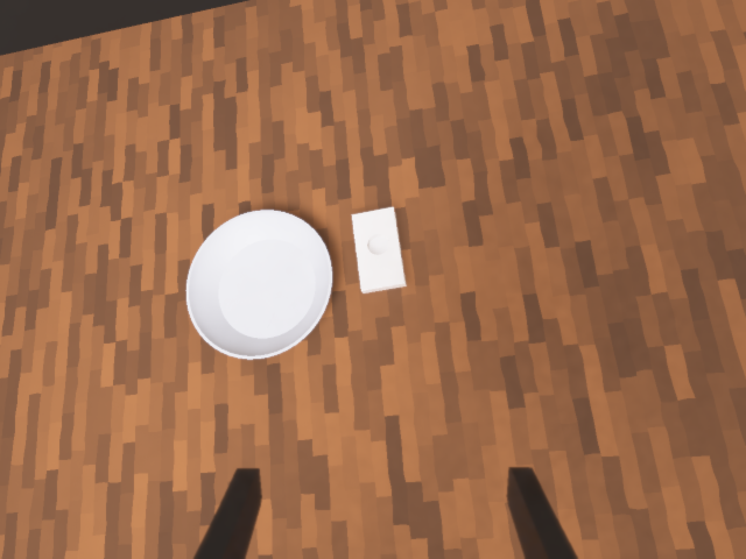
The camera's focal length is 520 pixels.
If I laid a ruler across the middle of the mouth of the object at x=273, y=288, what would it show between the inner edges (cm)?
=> 11.3
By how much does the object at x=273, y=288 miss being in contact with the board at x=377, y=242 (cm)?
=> 2.2
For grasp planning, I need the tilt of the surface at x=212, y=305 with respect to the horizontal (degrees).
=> 44
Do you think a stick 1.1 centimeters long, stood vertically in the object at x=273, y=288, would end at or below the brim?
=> yes
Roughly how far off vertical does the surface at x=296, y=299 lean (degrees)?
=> 90
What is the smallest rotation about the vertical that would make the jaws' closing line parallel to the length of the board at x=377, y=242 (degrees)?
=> 83
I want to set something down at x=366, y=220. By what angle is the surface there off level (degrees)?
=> 0
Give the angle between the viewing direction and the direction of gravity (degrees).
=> 18
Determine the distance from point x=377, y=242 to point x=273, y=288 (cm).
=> 8.9
